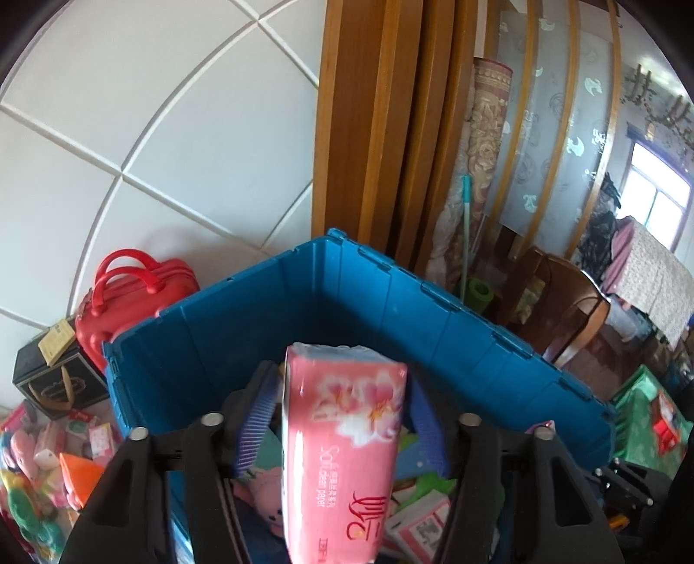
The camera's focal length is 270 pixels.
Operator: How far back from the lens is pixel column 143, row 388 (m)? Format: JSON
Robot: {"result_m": 0.245}
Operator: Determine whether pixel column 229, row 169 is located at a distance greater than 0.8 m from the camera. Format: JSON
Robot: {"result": false}
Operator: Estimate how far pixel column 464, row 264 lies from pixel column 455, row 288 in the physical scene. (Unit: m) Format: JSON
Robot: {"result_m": 0.172}
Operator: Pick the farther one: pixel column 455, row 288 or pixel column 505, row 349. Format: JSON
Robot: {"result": "pixel column 455, row 288"}
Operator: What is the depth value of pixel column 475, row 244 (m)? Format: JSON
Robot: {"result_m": 1.189}
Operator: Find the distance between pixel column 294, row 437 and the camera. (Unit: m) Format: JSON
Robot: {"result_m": 0.091}
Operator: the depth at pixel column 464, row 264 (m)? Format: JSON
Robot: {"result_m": 1.103}
